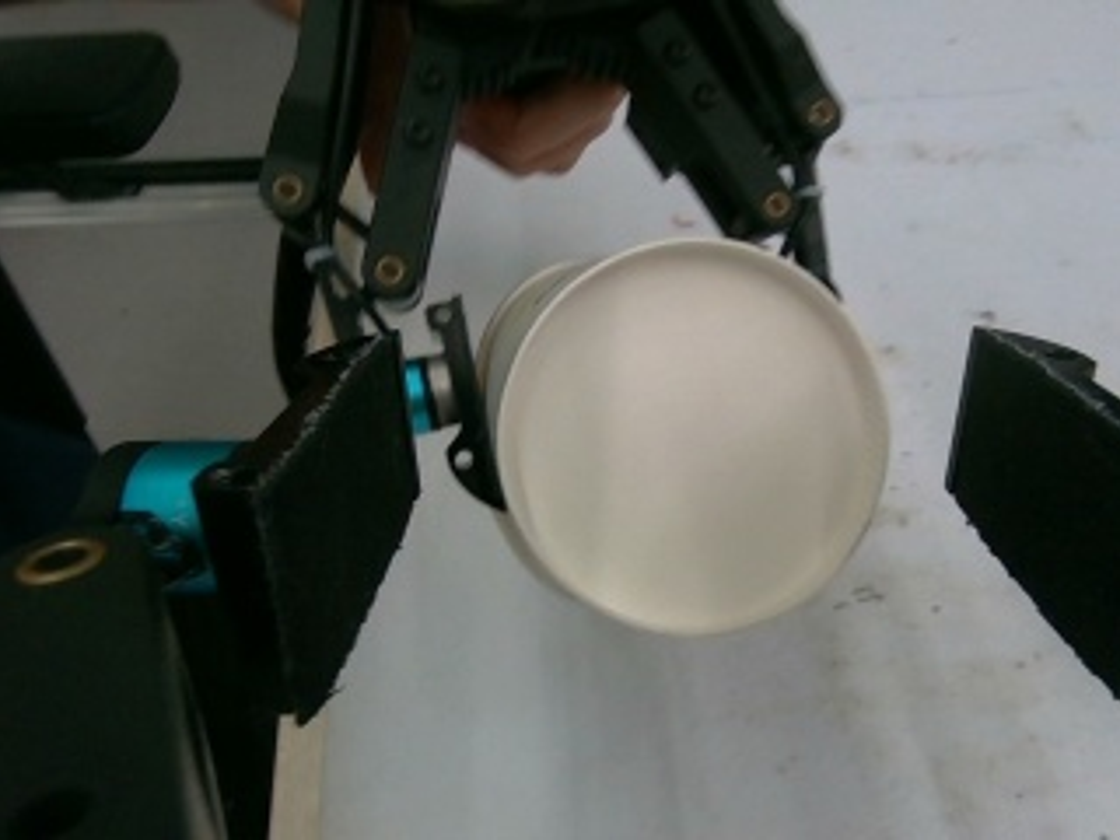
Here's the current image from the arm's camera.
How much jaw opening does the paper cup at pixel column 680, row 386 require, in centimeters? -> 4.8
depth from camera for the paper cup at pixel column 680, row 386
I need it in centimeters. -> 9.5
